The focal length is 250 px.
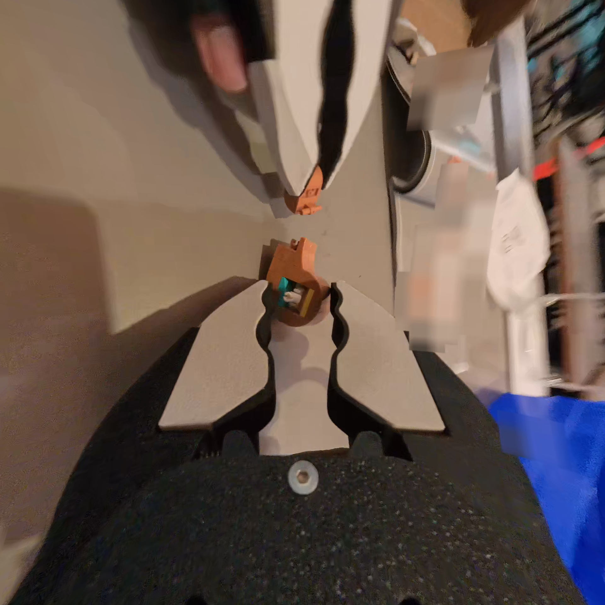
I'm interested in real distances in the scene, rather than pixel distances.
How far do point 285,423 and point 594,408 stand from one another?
36.2 centimetres

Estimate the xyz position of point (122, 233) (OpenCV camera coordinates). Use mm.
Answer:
(-83, -32, 117)

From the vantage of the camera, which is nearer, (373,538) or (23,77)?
(373,538)

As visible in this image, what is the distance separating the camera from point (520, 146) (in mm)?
447

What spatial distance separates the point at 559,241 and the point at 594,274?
682 millimetres

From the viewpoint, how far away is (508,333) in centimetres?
38.5

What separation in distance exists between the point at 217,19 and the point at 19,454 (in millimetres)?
174

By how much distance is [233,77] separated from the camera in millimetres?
99

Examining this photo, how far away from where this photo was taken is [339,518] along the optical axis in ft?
0.146

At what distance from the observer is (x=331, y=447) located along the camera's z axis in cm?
18.2

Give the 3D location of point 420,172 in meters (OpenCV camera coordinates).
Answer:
(0.095, -0.105, 0.205)

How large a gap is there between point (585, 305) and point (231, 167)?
2055 millimetres

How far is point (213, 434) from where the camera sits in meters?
0.062

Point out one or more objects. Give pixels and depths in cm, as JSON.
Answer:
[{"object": "rounded brown assembly", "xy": [294, 278], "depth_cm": 13.9}]

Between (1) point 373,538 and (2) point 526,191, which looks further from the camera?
(2) point 526,191

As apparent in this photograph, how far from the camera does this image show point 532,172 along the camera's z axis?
1.577 feet

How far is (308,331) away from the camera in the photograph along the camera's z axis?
174 mm

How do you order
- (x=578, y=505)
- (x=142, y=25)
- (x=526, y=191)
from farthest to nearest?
(x=526, y=191)
(x=578, y=505)
(x=142, y=25)
